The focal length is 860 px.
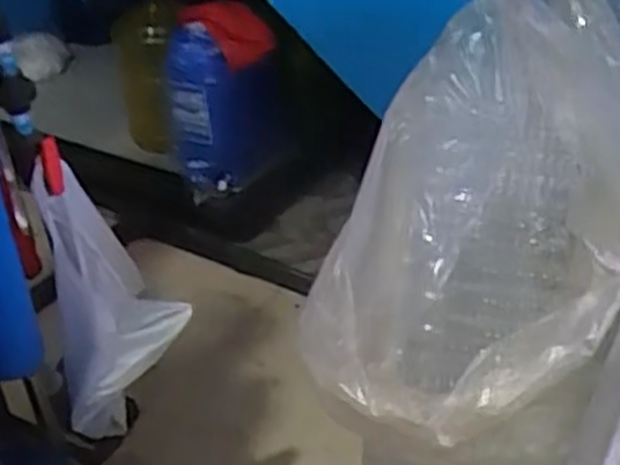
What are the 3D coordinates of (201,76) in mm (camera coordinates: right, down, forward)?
(-295, -424, 2334)

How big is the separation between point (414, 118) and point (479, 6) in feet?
0.548

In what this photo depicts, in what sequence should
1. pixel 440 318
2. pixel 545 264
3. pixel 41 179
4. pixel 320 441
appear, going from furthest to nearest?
pixel 320 441, pixel 41 179, pixel 545 264, pixel 440 318

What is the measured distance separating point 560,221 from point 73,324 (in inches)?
31.41

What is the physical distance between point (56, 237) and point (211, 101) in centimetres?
100.2

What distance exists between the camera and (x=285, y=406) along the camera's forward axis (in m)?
1.935

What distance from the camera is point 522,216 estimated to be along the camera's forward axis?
112.9 cm

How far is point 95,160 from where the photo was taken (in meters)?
2.815

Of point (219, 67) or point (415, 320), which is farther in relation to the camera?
point (219, 67)

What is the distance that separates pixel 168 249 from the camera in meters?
2.474

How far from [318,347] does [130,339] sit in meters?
0.622

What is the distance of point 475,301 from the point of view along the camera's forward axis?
1074 millimetres

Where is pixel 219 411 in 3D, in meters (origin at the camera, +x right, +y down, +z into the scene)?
(-0.208, 0.409, 1.960)

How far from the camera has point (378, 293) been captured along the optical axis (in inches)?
41.29

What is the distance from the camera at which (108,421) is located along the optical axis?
1.542 metres

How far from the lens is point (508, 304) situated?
3.399 ft

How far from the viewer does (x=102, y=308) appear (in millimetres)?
1406

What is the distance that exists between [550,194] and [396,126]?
22.4cm

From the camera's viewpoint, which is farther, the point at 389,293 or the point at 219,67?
the point at 219,67

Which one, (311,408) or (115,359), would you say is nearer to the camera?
(115,359)

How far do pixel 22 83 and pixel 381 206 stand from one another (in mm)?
574

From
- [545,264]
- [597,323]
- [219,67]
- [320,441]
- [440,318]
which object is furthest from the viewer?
[219,67]

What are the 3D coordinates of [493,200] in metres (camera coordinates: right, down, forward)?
(0.231, -0.040, 1.090)
